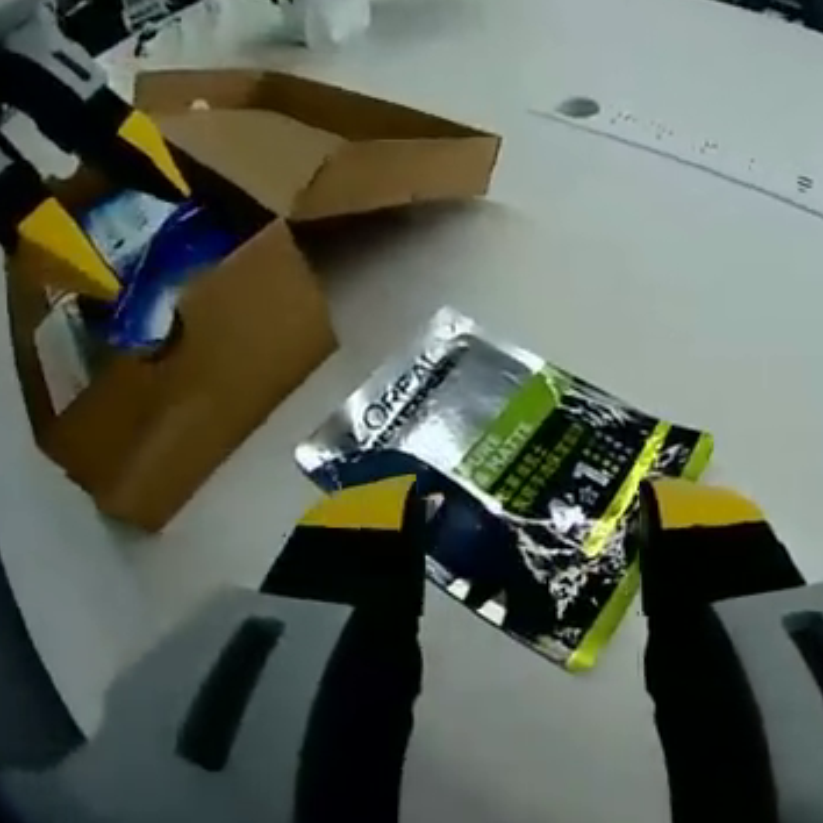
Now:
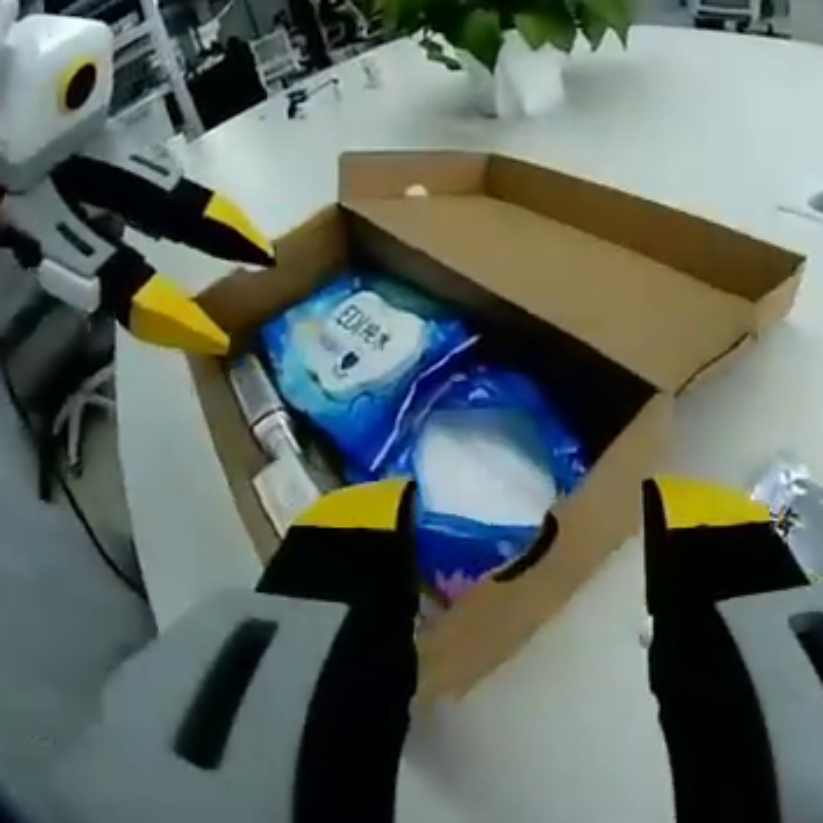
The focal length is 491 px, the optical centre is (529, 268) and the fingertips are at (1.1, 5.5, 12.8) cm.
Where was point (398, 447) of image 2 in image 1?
[130, 300]
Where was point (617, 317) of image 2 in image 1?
[271, 170]
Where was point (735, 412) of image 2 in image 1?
[417, 275]
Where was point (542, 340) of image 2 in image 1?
[227, 197]
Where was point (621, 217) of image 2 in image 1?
[340, 111]
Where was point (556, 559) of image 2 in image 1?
[196, 358]
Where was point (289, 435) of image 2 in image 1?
[74, 310]
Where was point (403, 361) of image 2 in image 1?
[150, 235]
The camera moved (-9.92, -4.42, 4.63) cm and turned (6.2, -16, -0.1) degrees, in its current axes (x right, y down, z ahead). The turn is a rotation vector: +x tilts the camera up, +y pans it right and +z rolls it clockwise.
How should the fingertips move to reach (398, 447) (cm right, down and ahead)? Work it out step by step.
In image 1: (130, 300)
Lens distortion: too large to triangulate
Depth ≈ 22.3 cm
Right of the camera ≈ -6.4 cm
Down from the camera ≈ 8.8 cm
Offset = (right, down, depth) − fingertips = (-6.4, 8.8, 22.3) − (1.1, 5.5, 12.8) = (-7.5, 3.3, 9.5) cm
Between the fingers? no
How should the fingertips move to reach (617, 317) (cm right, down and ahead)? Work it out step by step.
In image 1: (271, 170)
Lens distortion: too large to triangulate
Depth ≈ 23.0 cm
Right of the camera = (x − centre x) × depth / focal length = (617 − 529) × 23.0 / 491 = 4.1 cm
Down from the camera = (y − centre y) × depth / focal length = (317 − 268) × 23.0 / 491 = 2.3 cm
Offset = (right, down, depth) − fingertips = (4.1, 2.3, 23.0) − (1.1, 5.5, 12.8) = (3.0, -3.2, 10.2) cm
Between the fingers? no
